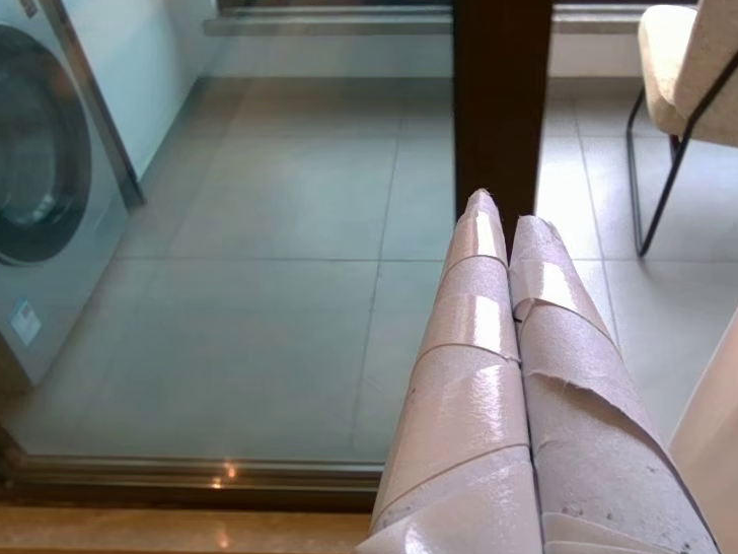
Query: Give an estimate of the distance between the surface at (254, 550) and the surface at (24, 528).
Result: 0.46 metres
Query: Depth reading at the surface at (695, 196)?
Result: 1.87 metres
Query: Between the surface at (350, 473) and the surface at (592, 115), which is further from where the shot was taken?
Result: the surface at (592, 115)
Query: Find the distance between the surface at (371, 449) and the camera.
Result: 1.15 metres
